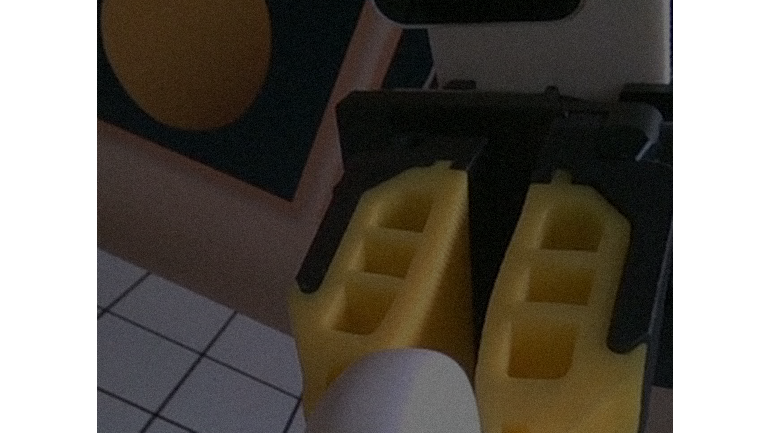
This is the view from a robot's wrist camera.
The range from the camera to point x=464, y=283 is 146 mm.
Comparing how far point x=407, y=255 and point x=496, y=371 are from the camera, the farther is point x=407, y=255.
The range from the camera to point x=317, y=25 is 698 mm.
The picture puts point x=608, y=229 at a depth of 124 mm.
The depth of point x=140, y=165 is 763 mm.
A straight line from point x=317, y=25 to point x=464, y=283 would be 591 mm long.
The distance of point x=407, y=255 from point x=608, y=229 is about 35 mm.
